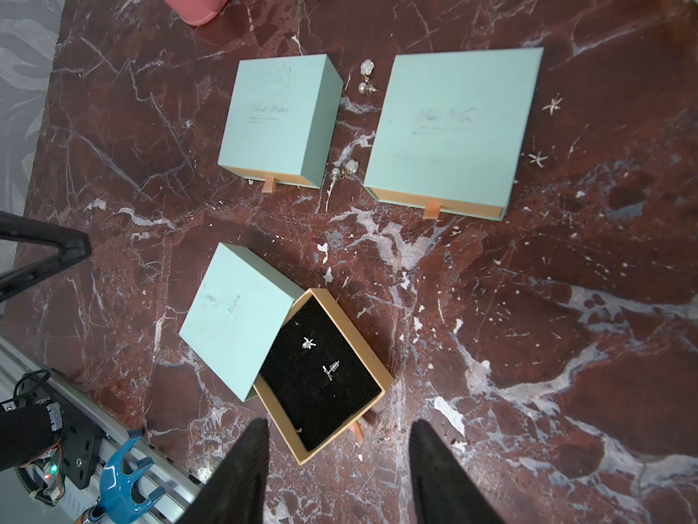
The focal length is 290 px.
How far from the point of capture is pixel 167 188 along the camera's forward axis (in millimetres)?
344

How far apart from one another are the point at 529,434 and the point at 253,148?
285mm

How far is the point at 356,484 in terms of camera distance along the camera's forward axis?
0.23 m

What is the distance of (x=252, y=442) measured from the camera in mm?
81

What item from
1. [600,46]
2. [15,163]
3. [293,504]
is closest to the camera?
[600,46]

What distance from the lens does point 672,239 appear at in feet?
0.58

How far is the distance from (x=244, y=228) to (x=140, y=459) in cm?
27.5

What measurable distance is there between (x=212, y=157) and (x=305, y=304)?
0.20 meters

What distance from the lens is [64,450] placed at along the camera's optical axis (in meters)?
0.36

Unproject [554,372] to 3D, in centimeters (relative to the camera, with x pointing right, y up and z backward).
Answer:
(13.0, -6.5, -19.3)

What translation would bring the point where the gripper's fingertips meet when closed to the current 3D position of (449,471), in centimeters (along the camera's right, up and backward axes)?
(2.8, 0.4, 2.3)

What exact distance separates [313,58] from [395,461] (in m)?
0.30

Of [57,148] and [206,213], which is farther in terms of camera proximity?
[57,148]

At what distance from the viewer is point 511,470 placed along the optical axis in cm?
19.7

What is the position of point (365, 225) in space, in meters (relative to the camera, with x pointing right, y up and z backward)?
(0.013, 0.028, -0.247)

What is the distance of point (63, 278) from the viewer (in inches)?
16.30

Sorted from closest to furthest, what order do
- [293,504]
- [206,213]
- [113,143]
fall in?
[293,504] → [206,213] → [113,143]

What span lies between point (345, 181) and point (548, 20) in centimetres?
17.4

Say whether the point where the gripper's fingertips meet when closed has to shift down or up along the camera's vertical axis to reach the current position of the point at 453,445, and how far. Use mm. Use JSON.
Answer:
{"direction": "down", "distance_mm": 69}

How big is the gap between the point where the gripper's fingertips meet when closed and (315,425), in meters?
0.15

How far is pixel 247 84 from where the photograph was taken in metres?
0.26

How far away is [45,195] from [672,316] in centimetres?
74.1

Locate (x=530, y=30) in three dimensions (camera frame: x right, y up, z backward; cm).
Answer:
(12.7, 15.2, -21.3)

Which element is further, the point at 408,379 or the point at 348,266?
the point at 348,266

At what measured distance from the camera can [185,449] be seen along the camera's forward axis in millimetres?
301

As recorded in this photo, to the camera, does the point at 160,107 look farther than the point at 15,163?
No

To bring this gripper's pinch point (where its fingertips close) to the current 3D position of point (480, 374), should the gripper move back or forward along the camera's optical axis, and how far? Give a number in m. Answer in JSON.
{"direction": "forward", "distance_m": 0.112}
